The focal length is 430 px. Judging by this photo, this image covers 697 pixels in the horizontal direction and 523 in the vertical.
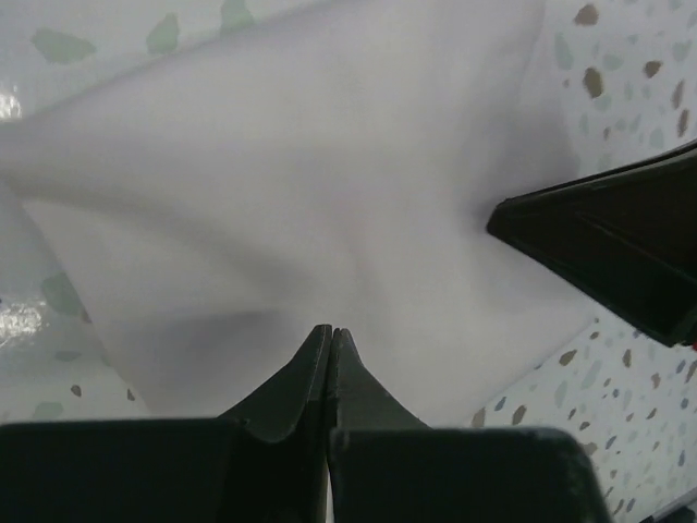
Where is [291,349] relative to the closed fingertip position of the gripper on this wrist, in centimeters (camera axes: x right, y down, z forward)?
(-2.0, 1.3, 4.1)

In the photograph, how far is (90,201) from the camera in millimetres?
142

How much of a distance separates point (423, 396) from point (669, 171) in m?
0.152

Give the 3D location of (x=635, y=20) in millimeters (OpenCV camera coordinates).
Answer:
(178, -155, 267)

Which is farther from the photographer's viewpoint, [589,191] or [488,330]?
[488,330]

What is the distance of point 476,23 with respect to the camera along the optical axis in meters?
0.210

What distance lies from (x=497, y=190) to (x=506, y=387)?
13.2 centimetres

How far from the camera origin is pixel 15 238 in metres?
0.145

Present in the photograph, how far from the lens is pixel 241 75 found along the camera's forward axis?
0.160 meters

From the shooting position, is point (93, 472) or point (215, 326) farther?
point (215, 326)

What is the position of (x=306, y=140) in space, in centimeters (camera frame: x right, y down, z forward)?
(-2.0, -5.0, 17.0)

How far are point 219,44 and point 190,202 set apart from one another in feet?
0.205

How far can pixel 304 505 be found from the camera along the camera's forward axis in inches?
2.42

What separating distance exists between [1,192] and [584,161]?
30.1 cm

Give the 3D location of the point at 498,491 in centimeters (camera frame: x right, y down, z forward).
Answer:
(1.0, 1.6, 3.0)

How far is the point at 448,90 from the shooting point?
19.6cm

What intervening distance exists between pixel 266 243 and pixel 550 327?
19.8 centimetres

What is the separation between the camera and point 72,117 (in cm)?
14.2

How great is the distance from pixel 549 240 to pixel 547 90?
122mm

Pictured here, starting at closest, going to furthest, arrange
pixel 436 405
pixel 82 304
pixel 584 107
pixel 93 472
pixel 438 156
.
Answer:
pixel 93 472 < pixel 82 304 < pixel 438 156 < pixel 436 405 < pixel 584 107

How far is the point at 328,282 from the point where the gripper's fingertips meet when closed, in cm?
4.4

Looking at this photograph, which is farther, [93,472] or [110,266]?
[110,266]

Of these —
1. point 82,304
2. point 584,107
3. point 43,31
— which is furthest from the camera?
point 584,107

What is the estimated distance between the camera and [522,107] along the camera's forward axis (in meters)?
0.226

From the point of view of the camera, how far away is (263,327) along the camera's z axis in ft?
0.594

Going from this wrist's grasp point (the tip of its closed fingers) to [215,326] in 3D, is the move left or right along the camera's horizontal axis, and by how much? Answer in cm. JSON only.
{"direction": "left", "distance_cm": 4.9}

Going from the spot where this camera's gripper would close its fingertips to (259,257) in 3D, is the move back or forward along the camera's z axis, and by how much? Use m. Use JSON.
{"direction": "forward", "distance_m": 0.023}
